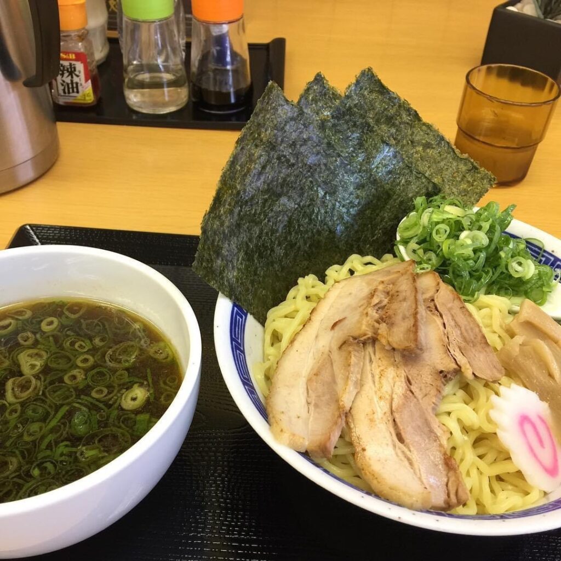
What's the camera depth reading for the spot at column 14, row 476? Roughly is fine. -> 15 inches
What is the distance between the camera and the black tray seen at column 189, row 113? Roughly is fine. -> 29 inches
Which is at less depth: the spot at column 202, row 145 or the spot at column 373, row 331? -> the spot at column 373, row 331
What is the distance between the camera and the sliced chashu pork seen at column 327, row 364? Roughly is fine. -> 17 inches
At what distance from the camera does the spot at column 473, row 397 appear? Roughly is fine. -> 18 inches
